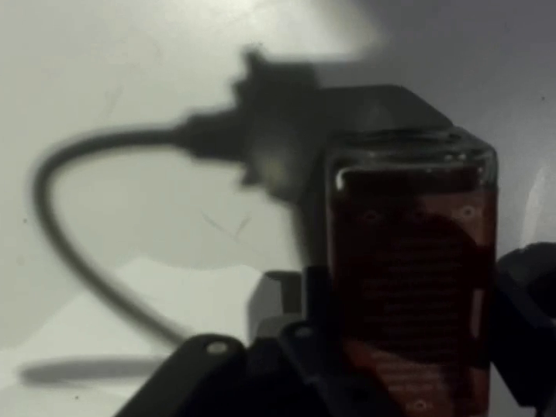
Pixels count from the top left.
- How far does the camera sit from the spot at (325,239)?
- Approx. 18.6 cm
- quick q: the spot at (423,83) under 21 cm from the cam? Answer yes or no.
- Yes
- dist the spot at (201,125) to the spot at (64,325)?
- Approx. 8.9 cm
